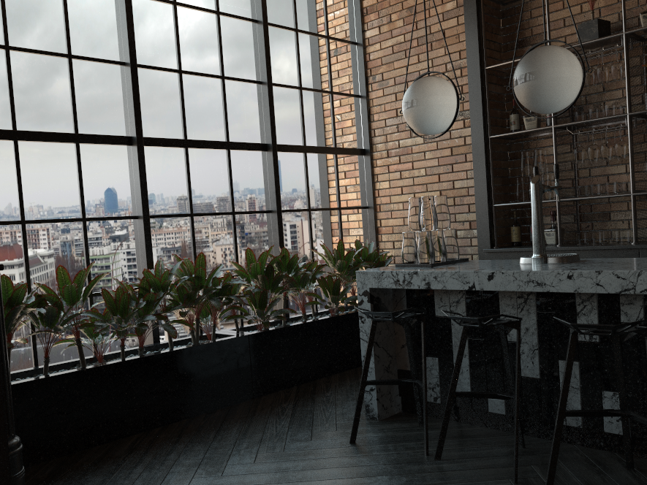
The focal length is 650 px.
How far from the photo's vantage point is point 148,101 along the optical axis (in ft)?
15.4

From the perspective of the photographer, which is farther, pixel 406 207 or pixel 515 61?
pixel 406 207

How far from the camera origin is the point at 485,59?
5379 mm

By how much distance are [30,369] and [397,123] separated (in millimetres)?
3759

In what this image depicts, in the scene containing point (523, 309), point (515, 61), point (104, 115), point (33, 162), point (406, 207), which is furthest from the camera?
point (406, 207)

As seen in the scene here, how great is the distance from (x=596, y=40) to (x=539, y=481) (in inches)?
131

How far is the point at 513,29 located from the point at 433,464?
3.98 meters

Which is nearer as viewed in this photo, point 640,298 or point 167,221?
point 640,298

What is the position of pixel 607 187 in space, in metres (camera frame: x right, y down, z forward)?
(2.10, -0.41, 4.75)

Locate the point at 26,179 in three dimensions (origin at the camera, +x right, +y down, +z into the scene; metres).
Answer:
(-1.86, -0.39, 4.10)

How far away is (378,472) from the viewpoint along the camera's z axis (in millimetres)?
3041

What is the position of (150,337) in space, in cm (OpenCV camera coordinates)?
(-123, 67, 460)

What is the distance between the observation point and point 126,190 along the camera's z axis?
4.56 metres

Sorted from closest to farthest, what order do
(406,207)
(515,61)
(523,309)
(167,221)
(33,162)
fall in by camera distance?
(523,309) < (33,162) < (167,221) < (515,61) < (406,207)

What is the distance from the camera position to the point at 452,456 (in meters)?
3.18

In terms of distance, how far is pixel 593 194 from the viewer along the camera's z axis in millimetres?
4892

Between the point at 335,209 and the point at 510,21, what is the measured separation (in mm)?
2225

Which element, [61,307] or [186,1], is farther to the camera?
[186,1]

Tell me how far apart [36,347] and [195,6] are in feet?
9.02

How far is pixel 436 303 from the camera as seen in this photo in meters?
3.73

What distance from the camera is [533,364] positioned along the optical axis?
3314 mm

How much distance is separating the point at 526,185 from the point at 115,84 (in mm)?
3328

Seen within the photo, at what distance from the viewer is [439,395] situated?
12.3 feet
